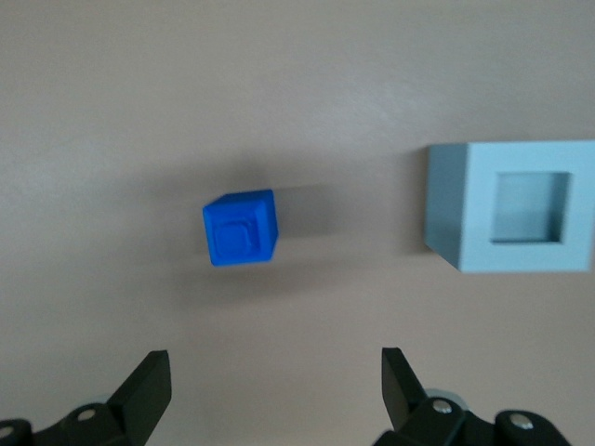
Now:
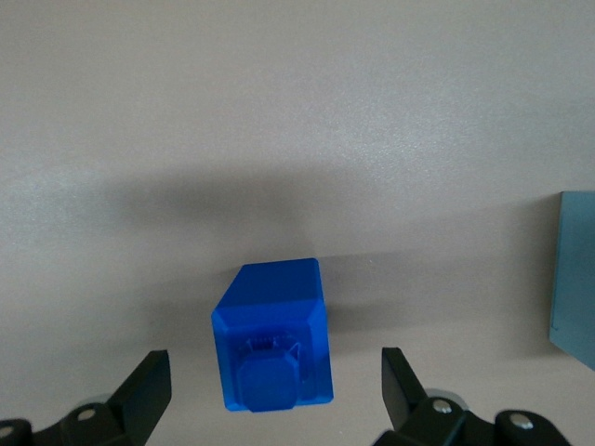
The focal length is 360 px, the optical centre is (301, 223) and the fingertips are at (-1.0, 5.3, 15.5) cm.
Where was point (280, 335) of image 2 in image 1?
[239, 219]
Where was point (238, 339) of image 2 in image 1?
[217, 222]
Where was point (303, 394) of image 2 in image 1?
[252, 251]
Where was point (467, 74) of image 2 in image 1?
[366, 68]
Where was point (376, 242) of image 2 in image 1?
[311, 179]
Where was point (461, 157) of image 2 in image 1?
[364, 123]
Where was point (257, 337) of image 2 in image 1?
[228, 220]
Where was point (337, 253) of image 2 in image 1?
[285, 186]
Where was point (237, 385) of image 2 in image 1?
[216, 244]
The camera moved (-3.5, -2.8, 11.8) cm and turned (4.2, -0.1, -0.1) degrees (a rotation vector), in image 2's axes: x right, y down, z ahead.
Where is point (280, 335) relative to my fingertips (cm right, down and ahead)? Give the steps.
Match in image 1: (239, 219)
Lens distortion: small
Corrected for the turn = (239, 219) rotated by (-4.2, 0.1, 0.1) degrees = (240, 245)
Parallax in y = 245 - 335 = -90 px
Pixels from centre = 245 - 223 = 22 px
Depth = (focal length · move down - pixels from centre · move ahead) / parallax = (360 · (-2.8) - 22 · 11.8) / (-90) = (-1008 - 259.6) / (-90) = -1267.6 / (-90) = 14.1 cm
Right of the camera = (x - centre x) · depth / focal length = (280 - 301) · 14.1 / 360 = -0.8 cm
Down from the camera = (y - centre y) · depth / focal length = (335 - 223) · 14.1 / 360 = 4.4 cm
Offset = (right, down, depth) - fingertips = (-0.8, 4.4, 14.1) - (-1.0, 5.3, 15.5) = (0.2, -0.9, -1.4) cm
If I closed now, would that point be between the fingertips? maybe
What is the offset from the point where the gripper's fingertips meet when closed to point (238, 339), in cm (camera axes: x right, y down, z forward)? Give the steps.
Match in image 1: (217, 222)
Lens distortion: small
Corrected for the turn = (217, 222) rotated by (-4.2, 0.1, 0.1) degrees = (217, 248)
Parallax in y = 248 - 339 = -91 px
Pixels from centre = 248 - 223 = 25 px
Depth = (focal length · move down - pixels from centre · move ahead) / parallax = (360 · (-2.8) - 25 · 11.8) / (-91) = (-1008 - 295) / (-91) = -1303 / (-91) = 14.3 cm
Right of the camera = (x - centre x) · depth / focal length = (238 - 301) · 14.3 / 360 = -2.5 cm
Down from the camera = (y - centre y) · depth / focal length = (339 - 223) · 14.3 / 360 = 4.6 cm
Offset = (right, down, depth) - fingertips = (-2.5, 4.6, 14.3) - (-1.0, 5.3, 15.5) = (-1.5, -0.7, -1.2) cm
If I closed now, would that point be between the fingertips? yes
